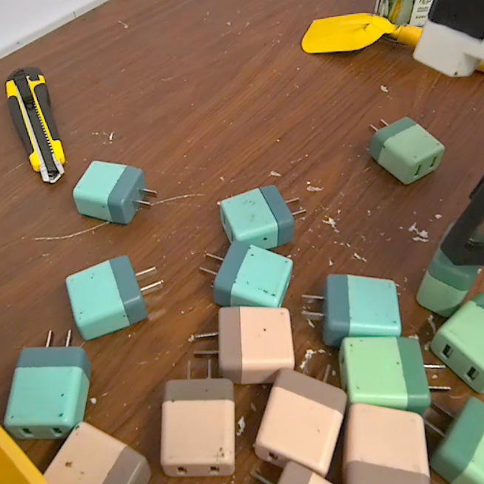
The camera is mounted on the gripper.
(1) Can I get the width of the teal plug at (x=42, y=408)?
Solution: About 4.5 centimetres across.
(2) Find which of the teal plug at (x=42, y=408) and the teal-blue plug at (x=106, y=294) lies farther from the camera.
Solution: I think the teal-blue plug.
